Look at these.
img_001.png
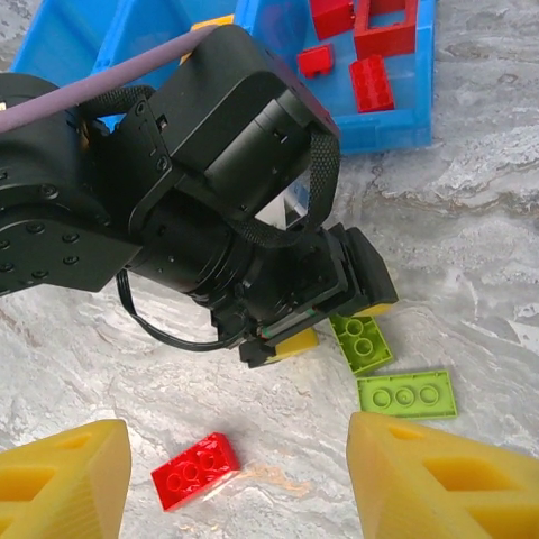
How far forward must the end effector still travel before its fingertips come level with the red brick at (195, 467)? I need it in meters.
0.172
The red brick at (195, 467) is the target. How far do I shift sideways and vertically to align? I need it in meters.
left by 0.029 / down by 0.212
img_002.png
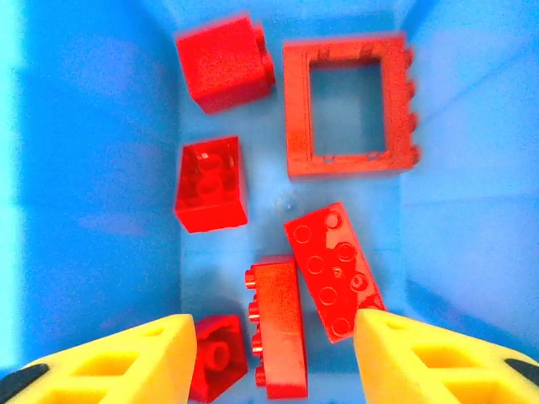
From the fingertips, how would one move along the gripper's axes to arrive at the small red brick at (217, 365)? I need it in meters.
left by 0.027 / down by 0.069 / forward by 0.042
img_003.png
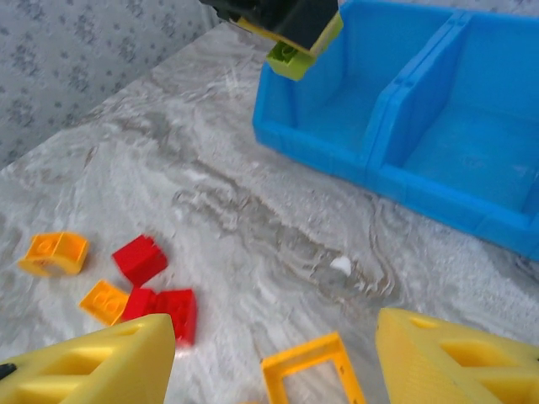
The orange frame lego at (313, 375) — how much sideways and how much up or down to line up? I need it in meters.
right by 0.034 / down by 0.167
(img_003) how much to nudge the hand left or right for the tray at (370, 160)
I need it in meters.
right by 0.097
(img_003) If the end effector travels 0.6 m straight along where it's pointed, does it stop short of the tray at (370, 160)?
No.
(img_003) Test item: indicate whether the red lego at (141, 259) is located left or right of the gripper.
left
